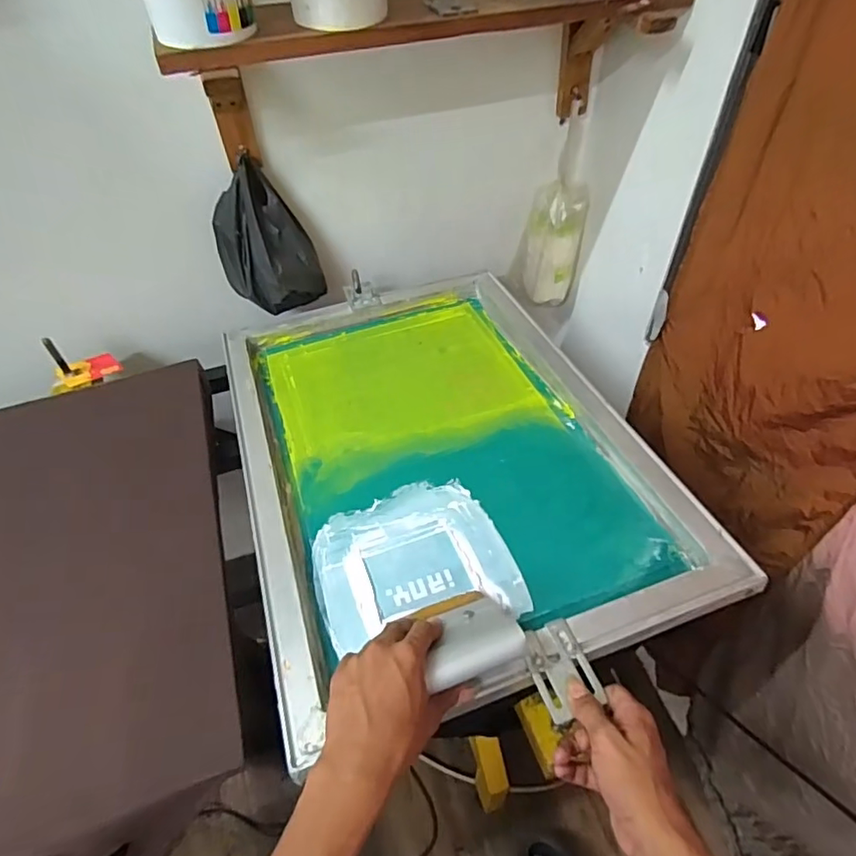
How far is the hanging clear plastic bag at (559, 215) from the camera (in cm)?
110.6
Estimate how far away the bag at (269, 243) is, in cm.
90.3
